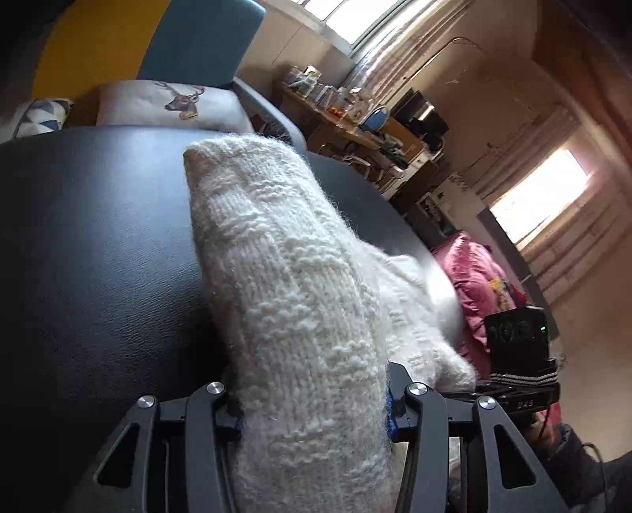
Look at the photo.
Tell me the distance from the viewpoint to the deer-print cushion at (x=173, y=102). (in inches) Format: JSON
Answer: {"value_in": 17.5}
Need depth of the pink cloth at (x=474, y=276) from the camera. (in inches) Format: JSON
Answer: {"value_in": 35.7}
From the camera's viewpoint, is pixel (x=224, y=204) closer in than pixel (x=425, y=216)? Format: JSON
Answer: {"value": true}
Camera-to-pixel (x=474, y=157) range? (in inches) Format: JSON
Answer: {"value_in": 81.4}
How far from the camera would you say the white knitted sweater at (x=284, y=284) is? (in inches) Format: JSON
Answer: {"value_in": 3.1}
